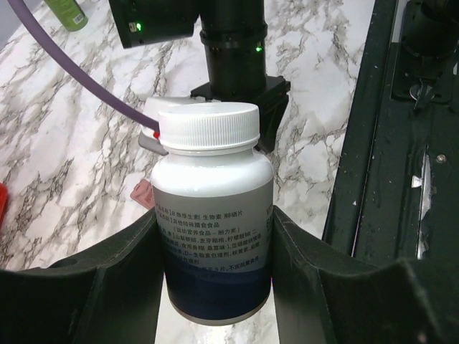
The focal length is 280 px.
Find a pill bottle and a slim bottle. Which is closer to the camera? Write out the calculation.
Pill bottle: pixel (212, 183), depth ≈ 9.5 cm
Slim bottle: pixel (67, 12), depth ≈ 53.6 cm
Depths: 9.5 < 53.6
Answer: pill bottle
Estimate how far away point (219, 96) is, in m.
0.269
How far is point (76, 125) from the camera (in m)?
0.456
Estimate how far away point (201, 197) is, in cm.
9.5
